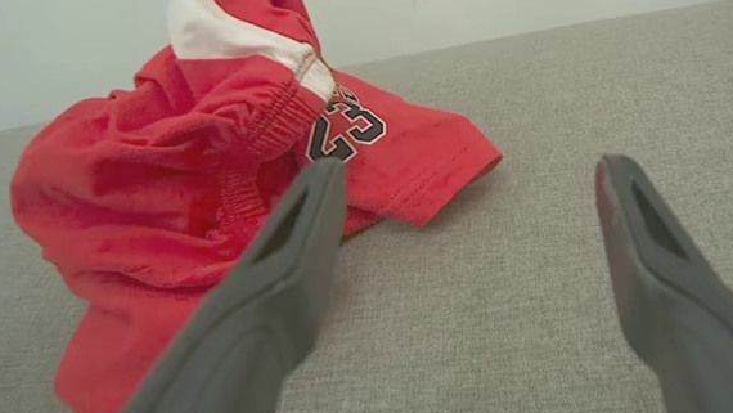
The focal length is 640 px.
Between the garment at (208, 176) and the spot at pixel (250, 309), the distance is 16.8 cm.
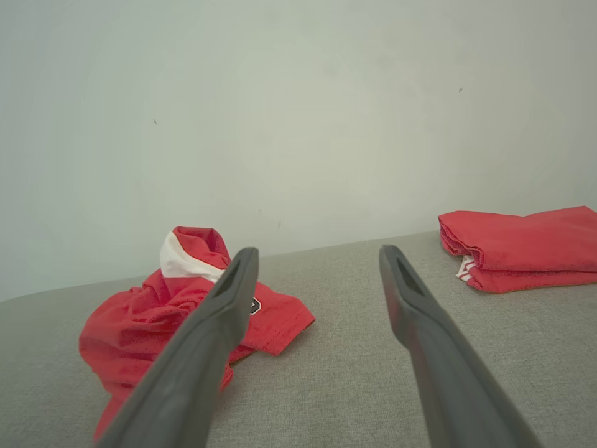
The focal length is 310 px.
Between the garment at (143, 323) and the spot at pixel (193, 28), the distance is 53.1 cm.
